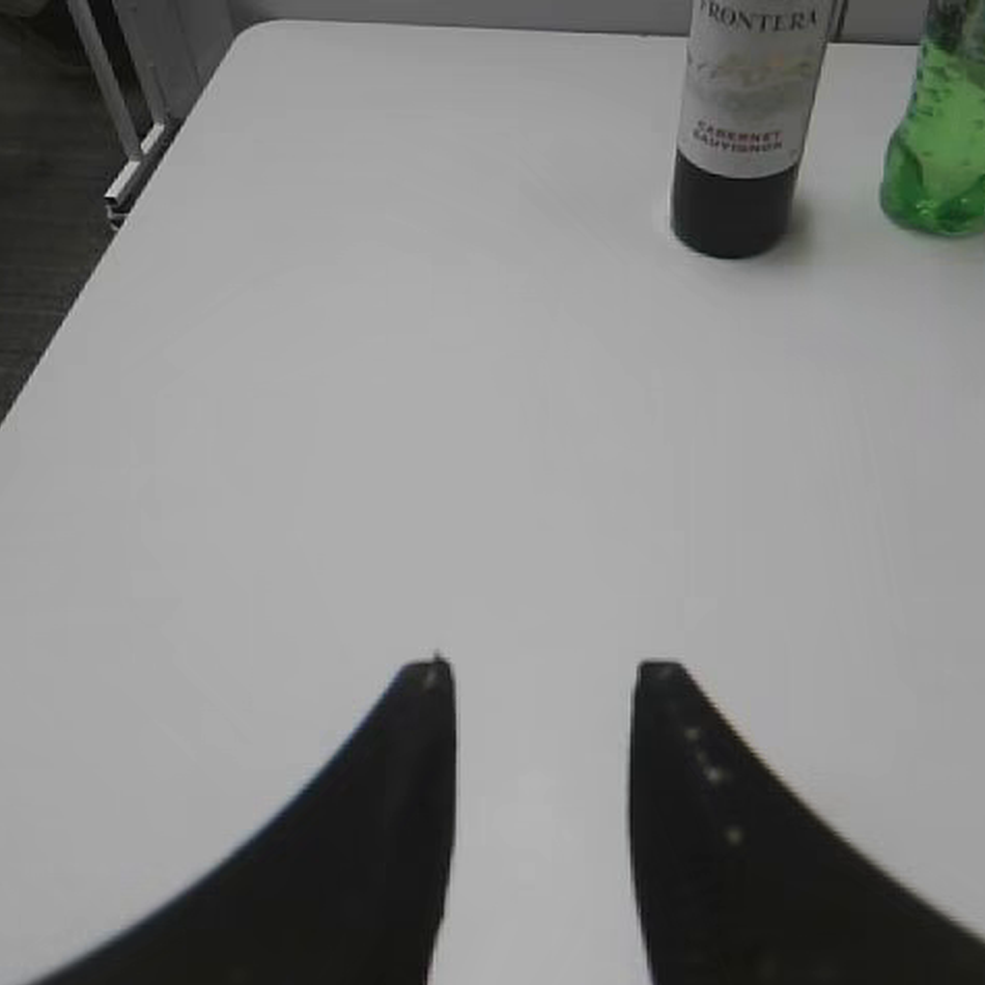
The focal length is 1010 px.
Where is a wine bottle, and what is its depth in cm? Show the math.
Location: (755, 50)
Edges: (682, 118), (805, 132)
Apparent size = sqrt((805 - 682)^2 + (132 - 118)^2) = 124 px
True size ≈ 5.6 cm
Depth = focal length * true size / apparent size = 1010 * 5.6 / 124 = 45.6 cm
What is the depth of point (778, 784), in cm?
9.0
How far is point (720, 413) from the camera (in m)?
0.456
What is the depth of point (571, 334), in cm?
49.5
